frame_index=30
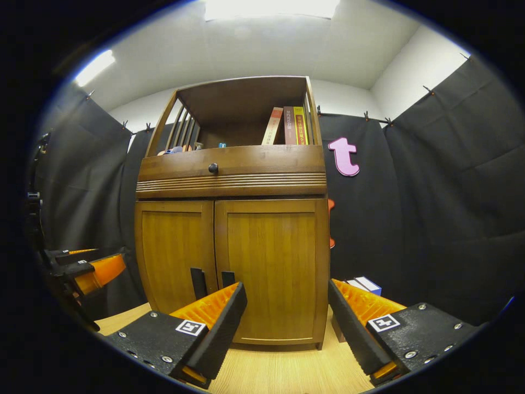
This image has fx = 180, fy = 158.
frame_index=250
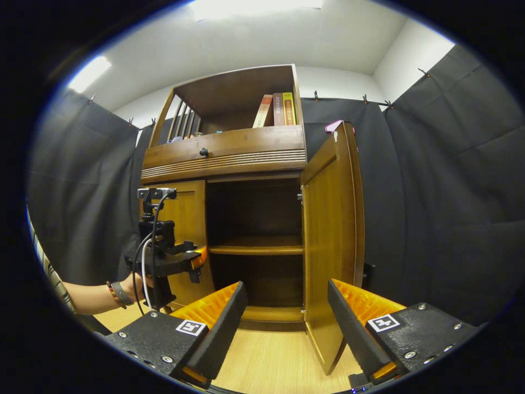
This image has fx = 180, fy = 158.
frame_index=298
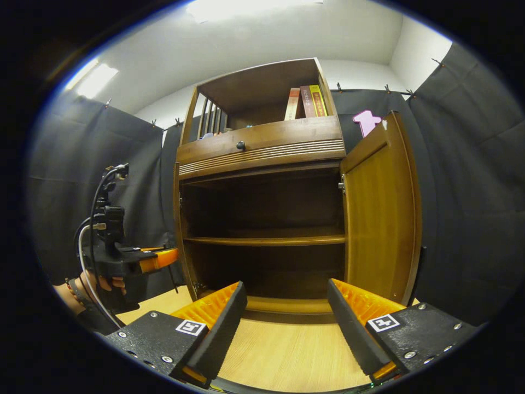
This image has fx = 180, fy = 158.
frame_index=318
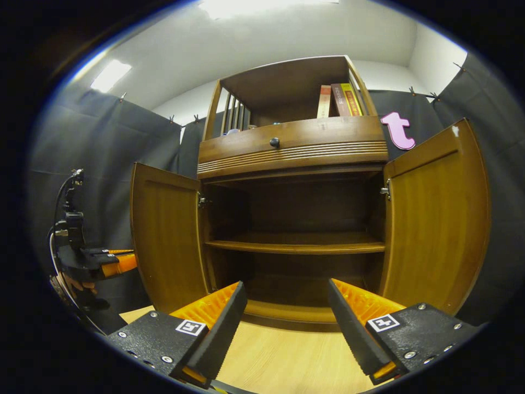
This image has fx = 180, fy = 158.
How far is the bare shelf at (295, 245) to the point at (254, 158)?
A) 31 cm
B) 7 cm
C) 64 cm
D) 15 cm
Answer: A) 31 cm
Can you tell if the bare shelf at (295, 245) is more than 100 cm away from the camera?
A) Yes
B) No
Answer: B) No
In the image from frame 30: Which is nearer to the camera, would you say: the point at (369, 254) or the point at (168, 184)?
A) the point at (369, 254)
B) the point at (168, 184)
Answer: B) the point at (168, 184)
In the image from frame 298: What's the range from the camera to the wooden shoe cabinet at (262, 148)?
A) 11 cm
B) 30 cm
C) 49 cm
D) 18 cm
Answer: C) 49 cm
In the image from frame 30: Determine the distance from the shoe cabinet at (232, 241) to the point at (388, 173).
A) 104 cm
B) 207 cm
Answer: A) 104 cm
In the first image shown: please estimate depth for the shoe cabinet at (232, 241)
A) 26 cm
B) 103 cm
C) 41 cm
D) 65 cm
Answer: C) 41 cm
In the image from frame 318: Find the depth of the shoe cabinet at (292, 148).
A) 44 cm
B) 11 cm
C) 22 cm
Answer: A) 44 cm
